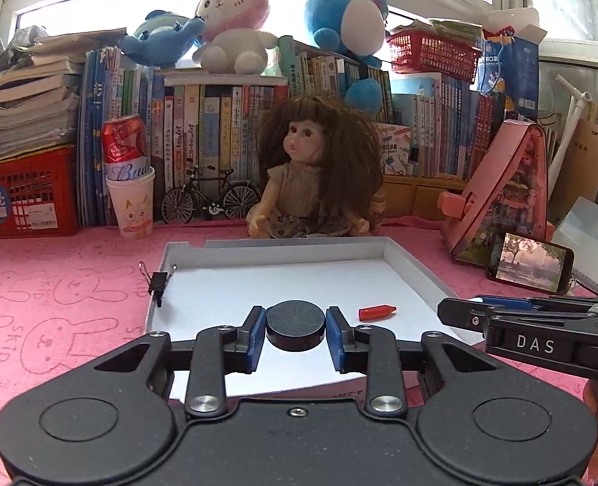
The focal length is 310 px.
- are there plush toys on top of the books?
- Yes, several
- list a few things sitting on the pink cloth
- Doll, model bicycle, paper cup, white tray, phone
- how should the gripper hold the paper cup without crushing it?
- Light grip, keep it upright
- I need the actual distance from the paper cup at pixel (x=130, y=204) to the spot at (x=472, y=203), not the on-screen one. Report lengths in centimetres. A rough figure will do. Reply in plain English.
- Looks like 53 cm.
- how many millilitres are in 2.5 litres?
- 2.5 litres is 2500 millilitres.
